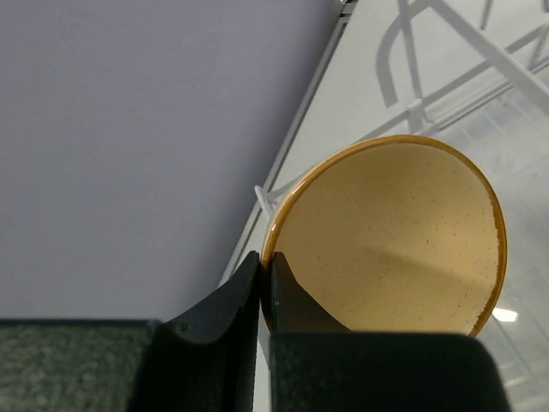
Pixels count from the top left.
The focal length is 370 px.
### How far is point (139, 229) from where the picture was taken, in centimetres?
Roughly 42.2 centimetres.

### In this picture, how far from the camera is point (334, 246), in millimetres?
Close to 153 millimetres.

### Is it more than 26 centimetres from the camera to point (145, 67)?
Yes.

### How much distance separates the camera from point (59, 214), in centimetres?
The depth is 34.8 centimetres.

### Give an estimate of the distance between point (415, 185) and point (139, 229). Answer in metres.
Looks like 0.346 metres.

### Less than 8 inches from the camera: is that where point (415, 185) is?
Yes.

